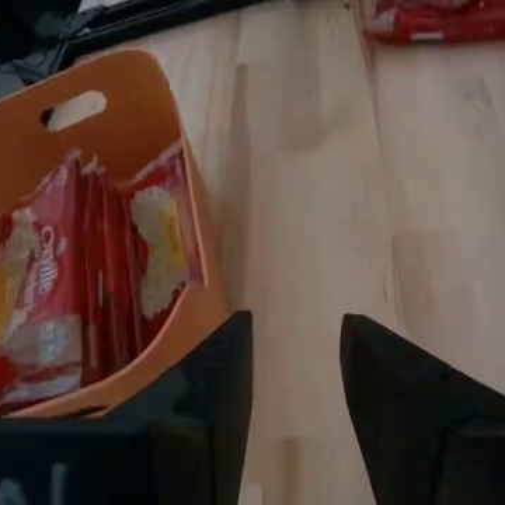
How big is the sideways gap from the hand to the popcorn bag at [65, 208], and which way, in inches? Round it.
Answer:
Left: 6 inches.
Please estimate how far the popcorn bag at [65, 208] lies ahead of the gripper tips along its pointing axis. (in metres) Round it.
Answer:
0.19 metres.
